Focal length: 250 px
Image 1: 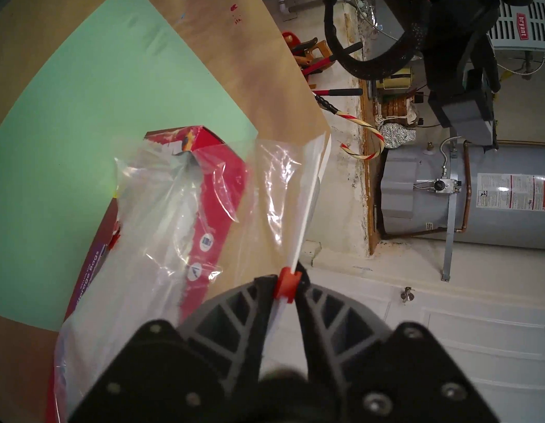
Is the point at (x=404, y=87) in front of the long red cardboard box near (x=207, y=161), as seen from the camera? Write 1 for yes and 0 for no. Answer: 0
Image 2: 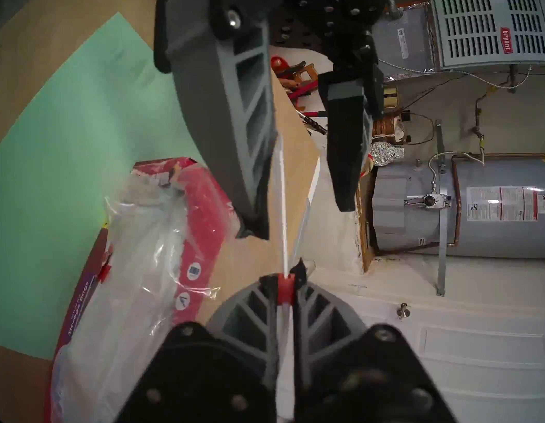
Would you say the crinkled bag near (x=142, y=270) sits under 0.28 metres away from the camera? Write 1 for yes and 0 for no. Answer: 1
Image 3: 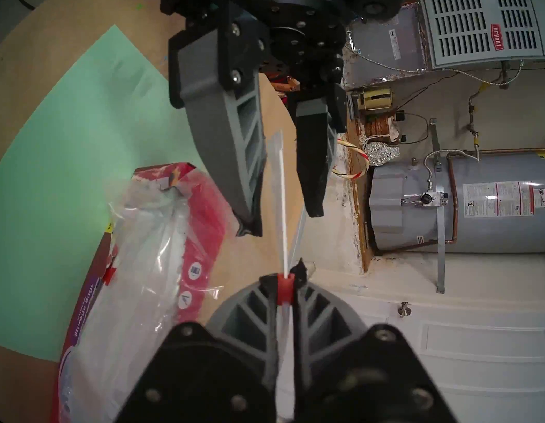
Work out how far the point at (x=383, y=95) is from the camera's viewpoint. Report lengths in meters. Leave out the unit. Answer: 1.333
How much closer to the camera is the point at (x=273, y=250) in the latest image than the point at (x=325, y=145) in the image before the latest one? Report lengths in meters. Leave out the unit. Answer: 0.954
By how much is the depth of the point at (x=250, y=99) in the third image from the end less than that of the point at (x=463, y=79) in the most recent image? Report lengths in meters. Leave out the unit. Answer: 1.099
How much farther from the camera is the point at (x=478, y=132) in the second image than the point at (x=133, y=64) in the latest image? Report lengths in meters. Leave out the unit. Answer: 1.186
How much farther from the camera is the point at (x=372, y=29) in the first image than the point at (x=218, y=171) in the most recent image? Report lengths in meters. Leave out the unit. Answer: 1.058
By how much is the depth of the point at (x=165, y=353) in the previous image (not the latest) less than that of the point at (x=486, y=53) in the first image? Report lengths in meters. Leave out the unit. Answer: 0.124
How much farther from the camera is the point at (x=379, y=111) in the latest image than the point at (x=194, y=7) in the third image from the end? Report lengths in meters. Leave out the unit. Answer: 1.259
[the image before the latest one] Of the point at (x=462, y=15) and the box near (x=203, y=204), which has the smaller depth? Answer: box near (x=203, y=204)
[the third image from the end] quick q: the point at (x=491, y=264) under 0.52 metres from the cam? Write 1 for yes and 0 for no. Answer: 0
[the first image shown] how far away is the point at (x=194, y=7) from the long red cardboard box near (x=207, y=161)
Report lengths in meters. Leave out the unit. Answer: 0.182
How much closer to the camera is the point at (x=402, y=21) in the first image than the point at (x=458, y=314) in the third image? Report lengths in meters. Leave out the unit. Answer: 0.997
